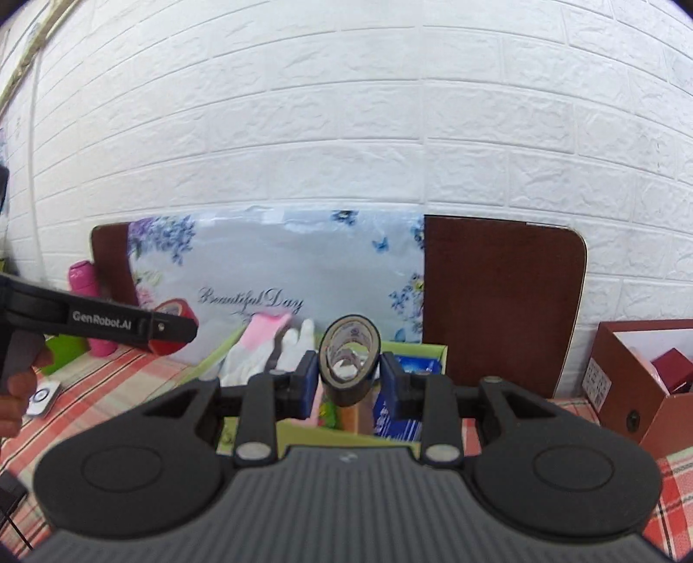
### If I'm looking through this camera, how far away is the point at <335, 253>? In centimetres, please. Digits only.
39.3

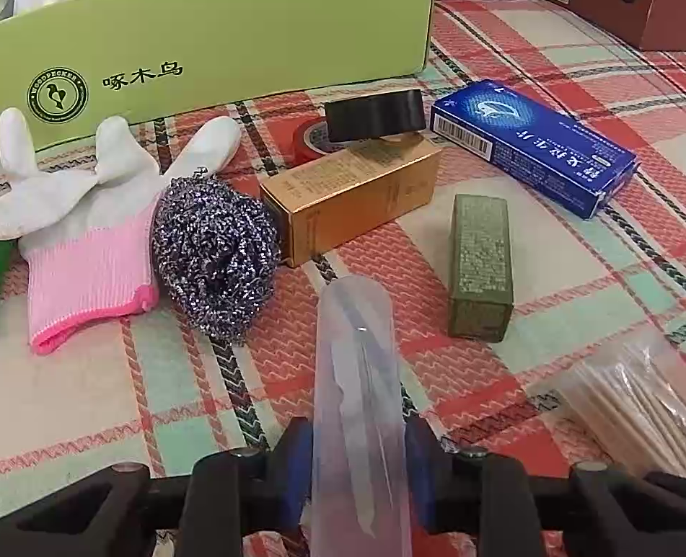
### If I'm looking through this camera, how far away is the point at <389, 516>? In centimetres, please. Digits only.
12.2

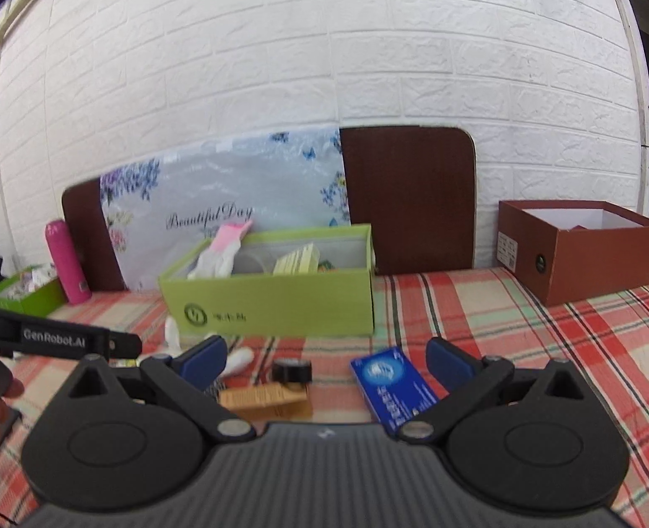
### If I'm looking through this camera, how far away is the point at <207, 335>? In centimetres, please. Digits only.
37.5

